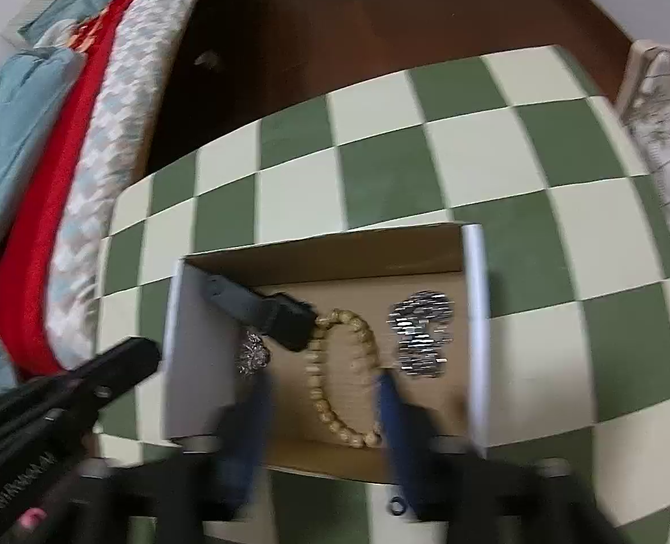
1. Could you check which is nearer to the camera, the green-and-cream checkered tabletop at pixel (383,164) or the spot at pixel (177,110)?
The green-and-cream checkered tabletop at pixel (383,164).
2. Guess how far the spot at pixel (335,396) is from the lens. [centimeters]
Approximately 21.8 centimeters.
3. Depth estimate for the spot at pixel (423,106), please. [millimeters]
Approximately 257 millimeters.
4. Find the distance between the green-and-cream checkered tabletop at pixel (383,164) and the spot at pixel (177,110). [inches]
Approximately 48.4 inches.
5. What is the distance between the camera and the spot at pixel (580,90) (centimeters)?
Approximately 21.1 centimeters.
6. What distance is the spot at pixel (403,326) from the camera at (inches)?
Approximately 8.4 inches.
